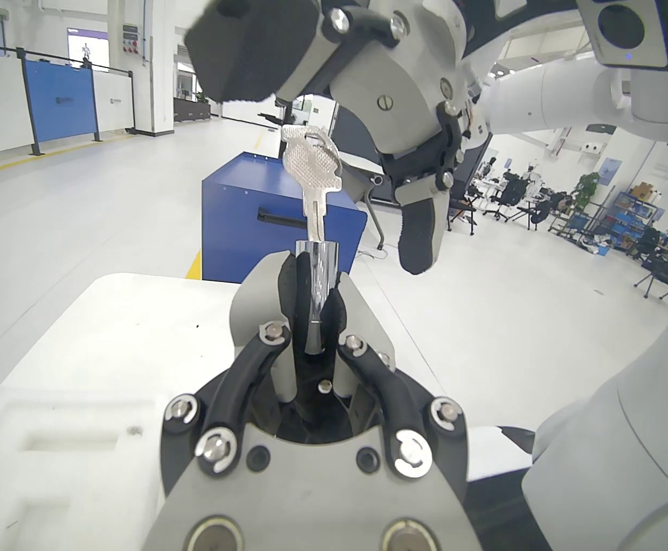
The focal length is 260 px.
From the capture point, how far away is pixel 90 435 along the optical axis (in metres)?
0.250

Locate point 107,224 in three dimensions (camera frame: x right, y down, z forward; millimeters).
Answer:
(-1736, -394, 1800)

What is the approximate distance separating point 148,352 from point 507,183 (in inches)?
275.16

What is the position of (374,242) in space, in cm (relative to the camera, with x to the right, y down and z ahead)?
(45.8, -37.7, 298.5)

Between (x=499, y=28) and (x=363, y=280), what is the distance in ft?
6.714

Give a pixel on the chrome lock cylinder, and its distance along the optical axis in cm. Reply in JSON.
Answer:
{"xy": [318, 280], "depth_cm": 11.2}

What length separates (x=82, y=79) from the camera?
3.218m

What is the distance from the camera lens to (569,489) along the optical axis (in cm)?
28.8

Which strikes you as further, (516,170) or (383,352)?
(516,170)

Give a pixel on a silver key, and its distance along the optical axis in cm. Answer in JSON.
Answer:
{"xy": [312, 163], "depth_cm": 11.6}

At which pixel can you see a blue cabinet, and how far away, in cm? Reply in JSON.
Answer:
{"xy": [264, 204], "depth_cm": 61.4}

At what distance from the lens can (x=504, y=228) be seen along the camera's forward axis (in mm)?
5460

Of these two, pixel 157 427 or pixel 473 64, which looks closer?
pixel 473 64

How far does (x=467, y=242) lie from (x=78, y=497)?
170.94 inches

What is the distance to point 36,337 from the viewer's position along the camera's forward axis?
0.926m

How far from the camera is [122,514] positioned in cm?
20.7

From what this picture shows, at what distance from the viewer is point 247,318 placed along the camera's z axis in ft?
0.292

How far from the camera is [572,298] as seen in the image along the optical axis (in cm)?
303.3

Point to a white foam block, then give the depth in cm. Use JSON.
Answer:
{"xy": [66, 448], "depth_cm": 23.2}

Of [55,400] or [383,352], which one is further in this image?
[55,400]

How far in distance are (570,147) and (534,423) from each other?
683.6 centimetres
